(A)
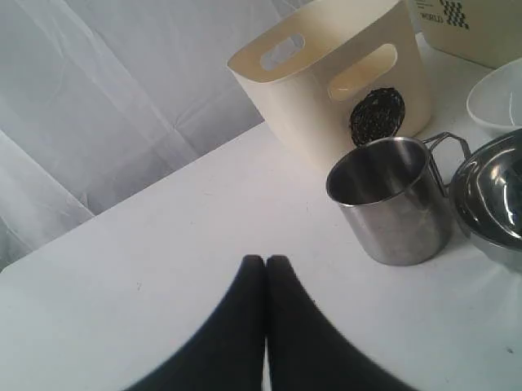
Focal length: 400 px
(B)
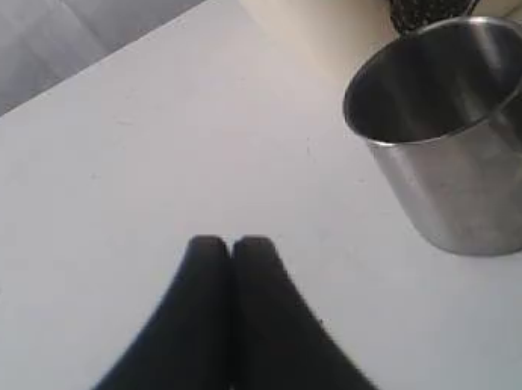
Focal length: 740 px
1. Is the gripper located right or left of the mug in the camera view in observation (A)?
left
